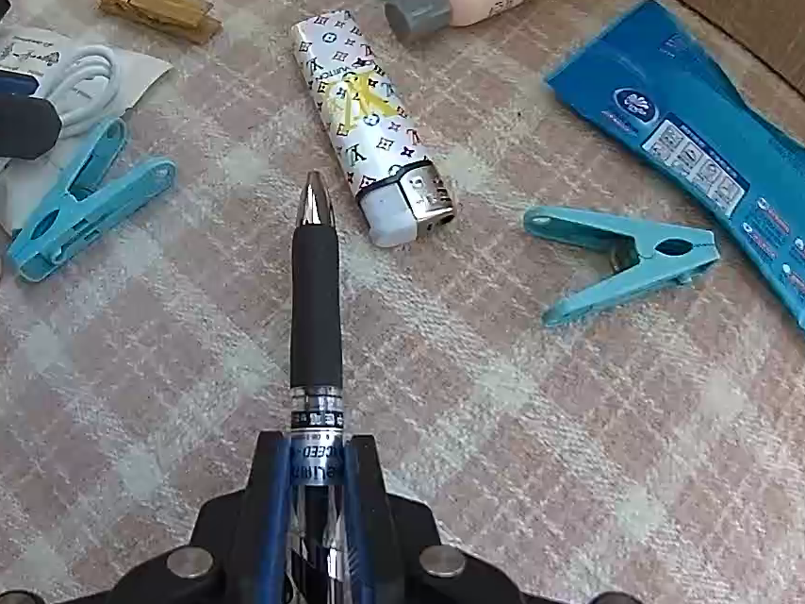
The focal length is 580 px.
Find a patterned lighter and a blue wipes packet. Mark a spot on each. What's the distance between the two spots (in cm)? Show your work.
Patterned lighter: pixel (400, 191), depth ≈ 14.4 cm
Blue wipes packet: pixel (646, 85), depth ≈ 15.5 cm
Gap across the image ≈ 9.3 cm
Depth gap = 15.5 − 14.4 = 1.1 cm
Distance = √(gap across the image² + depth gap²) = √(9.3² + 1.1²) = 9.4 cm
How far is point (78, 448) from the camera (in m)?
0.14
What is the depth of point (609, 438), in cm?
12.7
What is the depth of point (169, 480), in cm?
13.7
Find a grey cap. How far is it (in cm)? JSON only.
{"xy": [416, 12], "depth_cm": 16.0}
